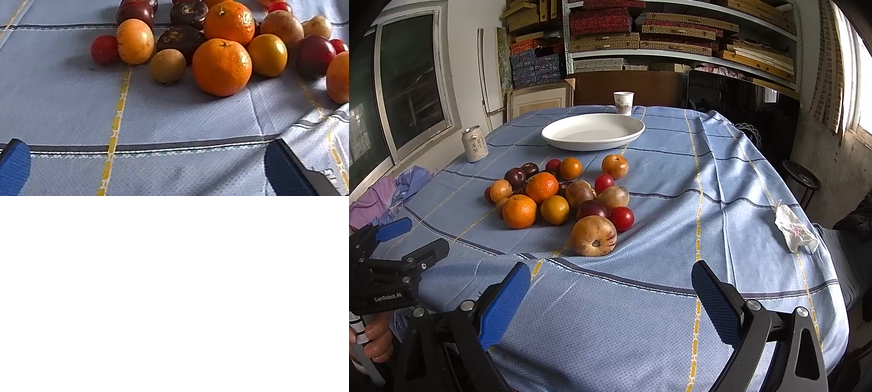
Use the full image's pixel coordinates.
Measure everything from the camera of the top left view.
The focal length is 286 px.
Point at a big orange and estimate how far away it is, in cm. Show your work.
Position in the image: (222, 67)
Edges: (216, 96), (227, 39)
Apparent span = sqrt((227 - 216)**2 + (96 - 39)**2) = 58 px
Actual span ~ 4.4 cm
Distance = focal length * actual span / apparent span = 286 * 4.4 / 58 = 21.7 cm
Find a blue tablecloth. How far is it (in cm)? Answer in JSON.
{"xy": [58, 82], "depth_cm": 24.3}
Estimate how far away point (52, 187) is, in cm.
15.7
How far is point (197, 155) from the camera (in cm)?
16.8
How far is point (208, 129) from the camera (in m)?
0.189
